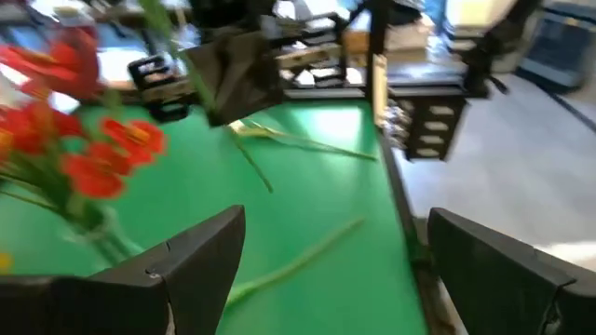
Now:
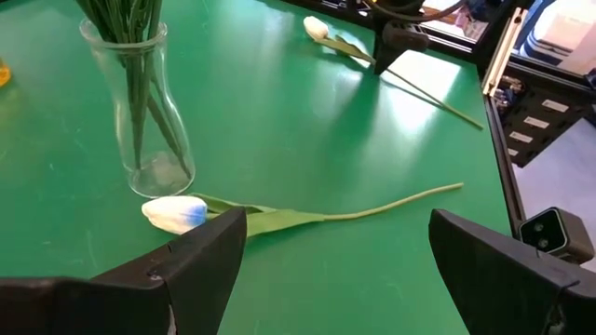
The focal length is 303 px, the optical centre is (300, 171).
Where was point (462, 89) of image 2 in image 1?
[362, 128]
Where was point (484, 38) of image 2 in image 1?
[367, 80]
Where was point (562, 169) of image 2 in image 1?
[515, 130]
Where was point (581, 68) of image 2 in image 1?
[452, 73]
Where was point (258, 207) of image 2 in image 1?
hidden
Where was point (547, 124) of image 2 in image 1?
[445, 124]
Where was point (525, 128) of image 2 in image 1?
[432, 132]
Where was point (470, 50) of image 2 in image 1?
[361, 93]
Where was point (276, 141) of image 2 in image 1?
hidden
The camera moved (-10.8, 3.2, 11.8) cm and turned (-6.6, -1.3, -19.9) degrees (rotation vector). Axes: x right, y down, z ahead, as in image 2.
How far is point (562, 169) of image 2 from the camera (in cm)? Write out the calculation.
Match in image 1: (515, 130)
Lens distortion: small
Corrected for the turn = (515, 130) rotated by (6.6, 1.3, 19.9) degrees = (534, 173)
Disparity in x = 534 − 562 = -28 px
Pixels from centre = 534 − 300 = 234 px
Depth = (focal length × move right − pixels from centre × move ahead) ÷ disparity = (303 × (-10.8) − 234 × 11.8) ÷ (-28) = (-3272.4 − 2761.2) ÷ (-28) = -6033.6 ÷ (-28) = 215.5 cm
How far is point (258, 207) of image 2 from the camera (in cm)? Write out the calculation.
Match in image 1: hidden, so can't triangulate
Depth ≈ 28.3 cm
